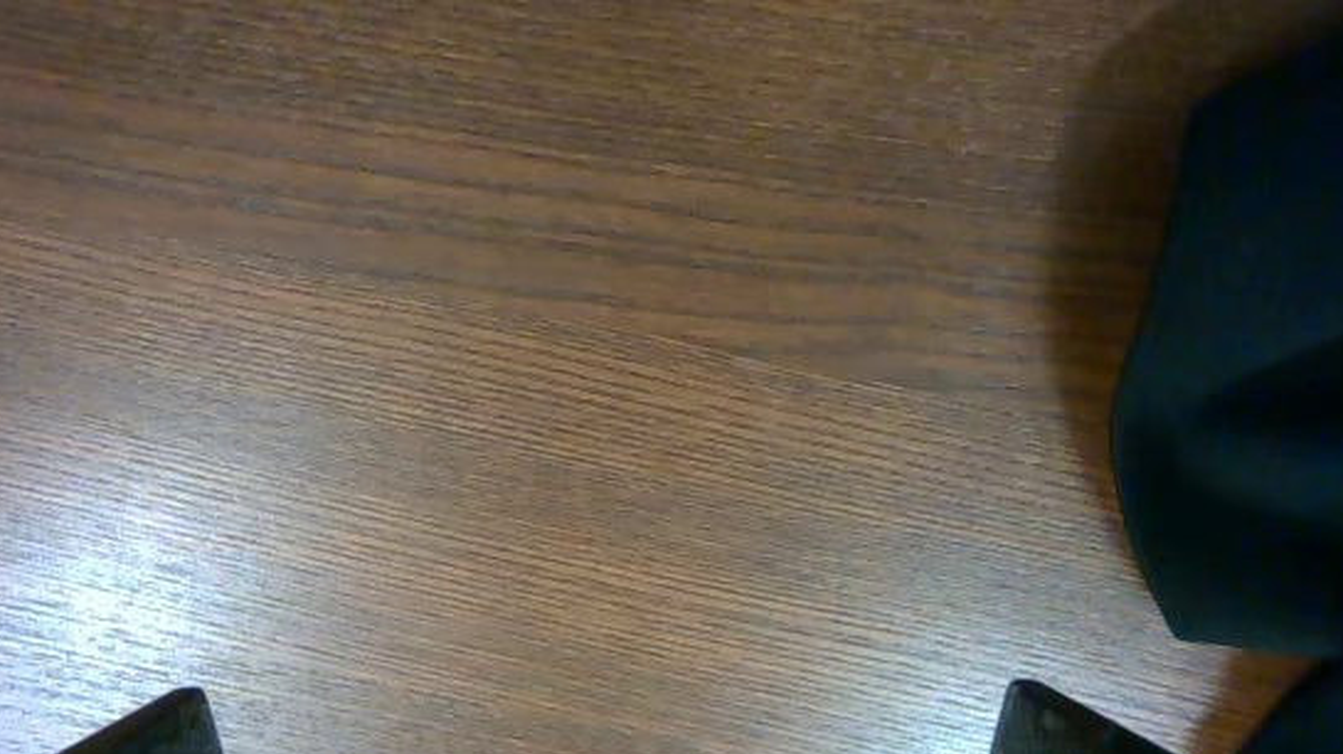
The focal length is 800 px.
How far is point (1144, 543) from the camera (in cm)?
16.8
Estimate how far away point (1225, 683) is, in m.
0.182
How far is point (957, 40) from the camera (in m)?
0.152
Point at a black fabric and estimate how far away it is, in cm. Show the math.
Location: (1260, 385)
Opposite edges: (1256, 77), (1256, 646)
Size in the image = 646 - 77 = 569 px
Real size ≈ 11.5 cm
Distance from the camera = focal length * real size / size in the image = 800 * 11.5 / 569 = 16.2 cm
